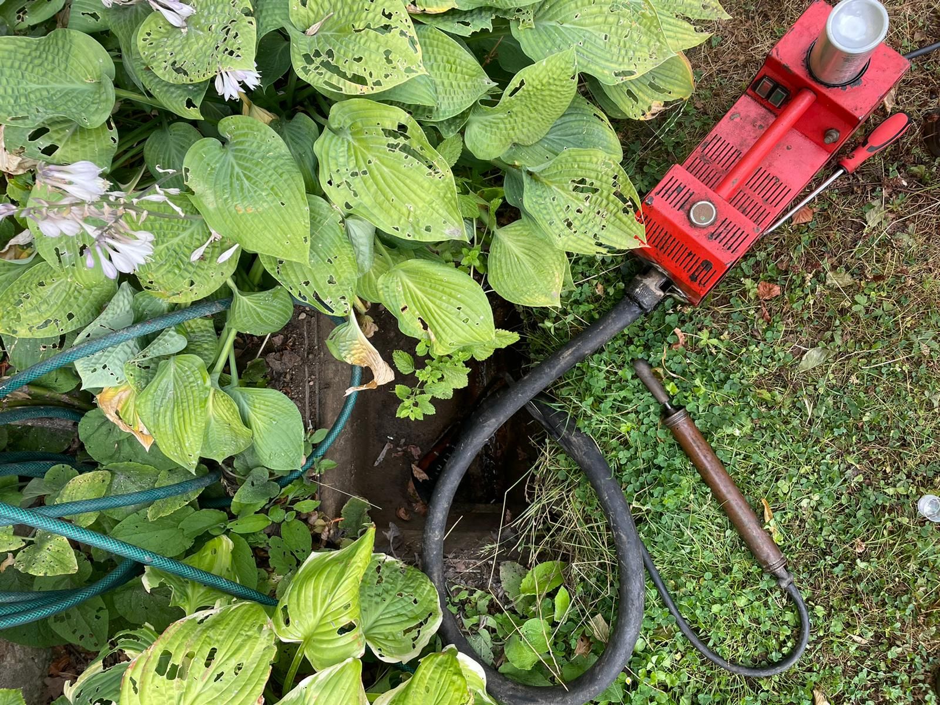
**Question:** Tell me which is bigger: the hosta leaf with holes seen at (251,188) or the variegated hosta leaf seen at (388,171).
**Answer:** The variegated hosta leaf

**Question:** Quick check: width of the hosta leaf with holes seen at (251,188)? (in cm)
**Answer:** 11.6 cm

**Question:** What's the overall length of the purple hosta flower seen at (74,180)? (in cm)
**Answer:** 6.9 cm

